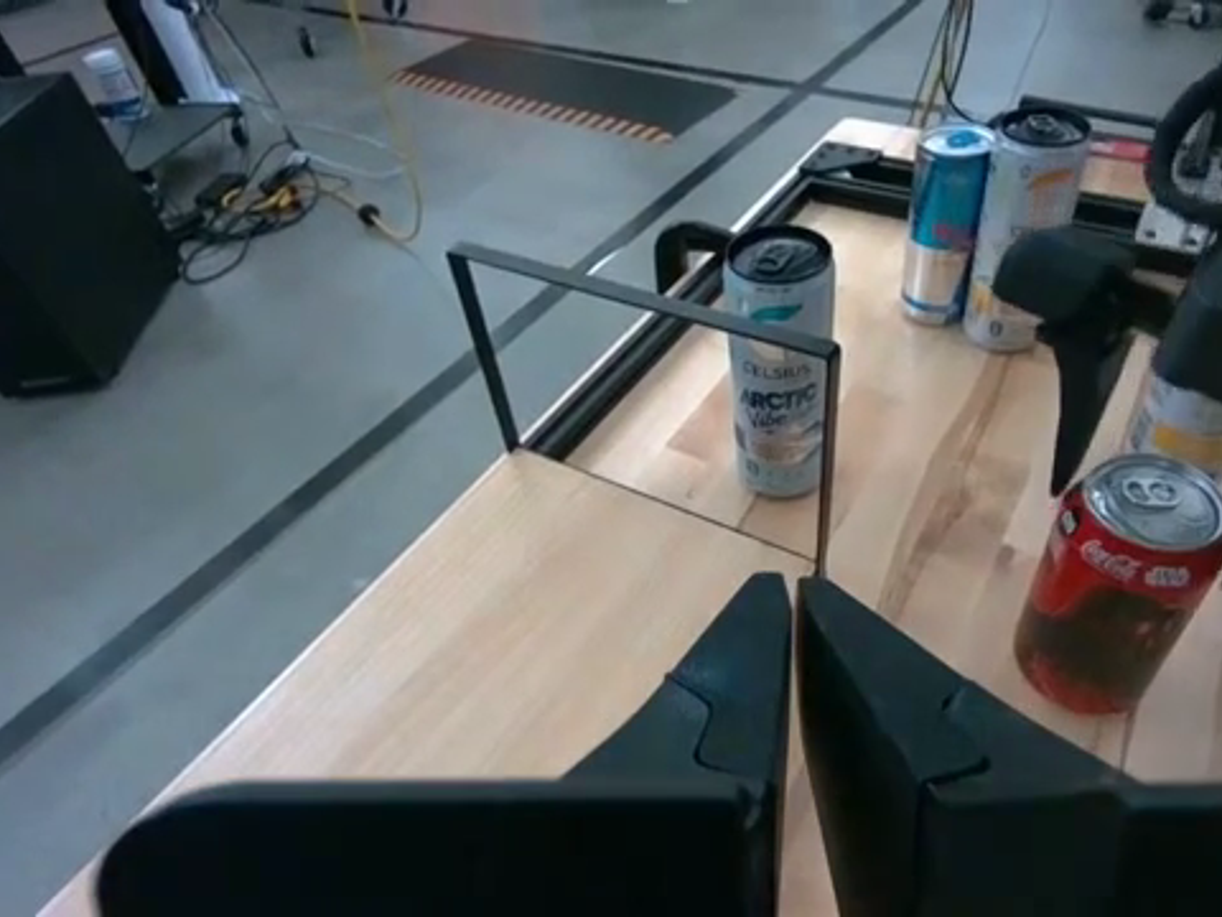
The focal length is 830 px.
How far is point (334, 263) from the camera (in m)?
2.404
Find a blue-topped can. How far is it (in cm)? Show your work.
Position in the image: (953, 149)
Edges: (926, 323), (959, 124)
Apparent span = √((959 − 926)² + (323 − 124)²) = 202 px
True span ≈ 13.8 cm
Distance = focal length × true span ÷ apparent span = 830 × 13.8 ÷ 202 = 56.7 cm
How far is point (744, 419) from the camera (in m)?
0.472
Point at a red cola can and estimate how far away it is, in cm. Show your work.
Position in the image: (1134, 556)
Edges: (1047, 540), (1186, 619)
Apparent span = √((1186 − 1047)² + (619 − 540)²) = 160 px
True span ≈ 6.2 cm
Distance = focal length × true span ÷ apparent span = 830 × 6.2 ÷ 160 = 32.2 cm
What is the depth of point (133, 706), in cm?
138.5
